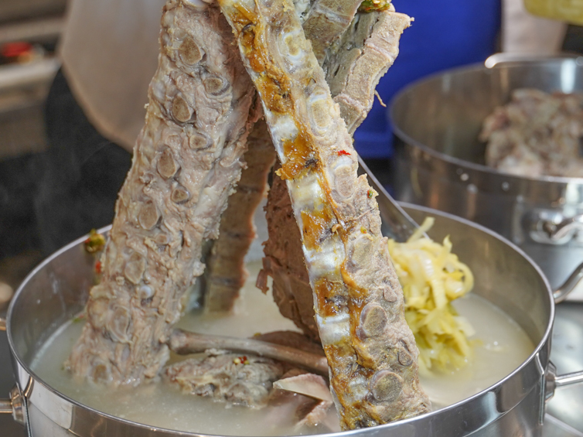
[INFO] straight-line distance the shredded pickled cabbage @ column 434, row 298 to the pork bone with cartilage @ column 313, row 173: 19.0 centimeters
[INFO] the pork bone with cartilage @ column 313, row 173 z-depth: 62.3 centimeters
